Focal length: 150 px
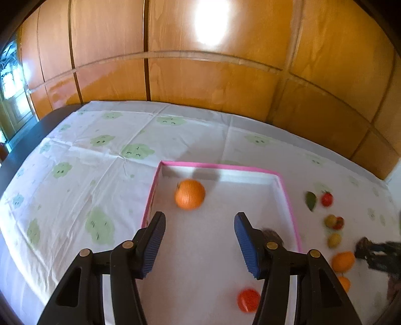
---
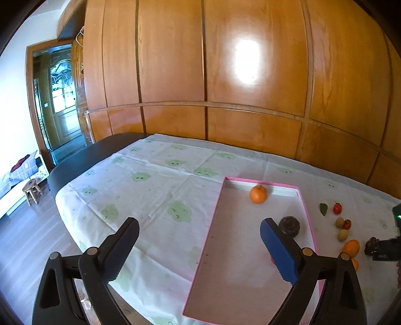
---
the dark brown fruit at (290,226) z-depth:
0.23 meters
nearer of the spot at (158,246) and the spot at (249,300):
the spot at (249,300)
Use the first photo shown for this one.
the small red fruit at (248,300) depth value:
0.11 meters
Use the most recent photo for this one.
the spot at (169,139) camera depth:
0.68 meters
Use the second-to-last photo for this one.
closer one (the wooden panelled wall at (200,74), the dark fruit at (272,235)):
the dark fruit
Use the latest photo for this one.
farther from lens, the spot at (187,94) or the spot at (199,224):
the spot at (187,94)
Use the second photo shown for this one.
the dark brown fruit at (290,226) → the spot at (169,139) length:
0.59 meters
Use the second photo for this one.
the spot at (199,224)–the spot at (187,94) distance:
0.53 meters
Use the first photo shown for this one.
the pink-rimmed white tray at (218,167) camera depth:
0.22 meters
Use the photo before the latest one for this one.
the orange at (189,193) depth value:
0.18 meters
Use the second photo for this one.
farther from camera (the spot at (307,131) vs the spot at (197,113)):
the spot at (197,113)
